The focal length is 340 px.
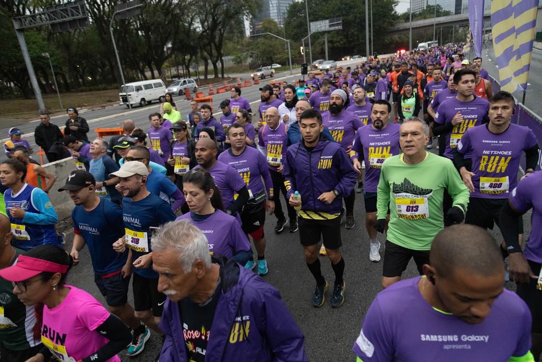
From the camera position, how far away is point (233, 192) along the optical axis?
164 inches

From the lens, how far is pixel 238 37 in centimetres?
6575

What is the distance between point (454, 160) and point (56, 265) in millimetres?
3990

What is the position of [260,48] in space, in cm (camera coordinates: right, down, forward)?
(-235, -3016, 7812)

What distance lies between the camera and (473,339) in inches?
54.6

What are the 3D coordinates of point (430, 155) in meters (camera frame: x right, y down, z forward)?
(1.43, -0.23, 3.06)

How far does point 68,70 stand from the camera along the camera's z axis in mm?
53062

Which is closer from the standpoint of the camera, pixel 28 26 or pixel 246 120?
pixel 246 120

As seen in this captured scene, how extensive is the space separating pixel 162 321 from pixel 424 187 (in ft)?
7.63

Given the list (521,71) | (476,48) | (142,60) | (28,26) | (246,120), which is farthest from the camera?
(142,60)

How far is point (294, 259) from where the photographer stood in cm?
504

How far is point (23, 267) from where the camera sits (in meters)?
2.17

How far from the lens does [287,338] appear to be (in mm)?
1919

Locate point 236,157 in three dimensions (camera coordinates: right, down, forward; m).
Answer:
(-0.48, -0.32, 4.75)

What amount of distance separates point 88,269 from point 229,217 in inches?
142

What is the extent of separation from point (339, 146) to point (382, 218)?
3.09 feet

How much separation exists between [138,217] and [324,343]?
2195 millimetres

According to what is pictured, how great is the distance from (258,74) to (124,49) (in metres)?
18.8

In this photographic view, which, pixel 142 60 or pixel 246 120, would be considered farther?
pixel 142 60

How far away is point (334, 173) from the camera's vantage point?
3.77 metres

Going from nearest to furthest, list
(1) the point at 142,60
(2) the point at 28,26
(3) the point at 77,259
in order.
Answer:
(3) the point at 77,259
(2) the point at 28,26
(1) the point at 142,60

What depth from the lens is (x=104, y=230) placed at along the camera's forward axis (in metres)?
3.44

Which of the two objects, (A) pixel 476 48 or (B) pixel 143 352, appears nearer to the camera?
(B) pixel 143 352
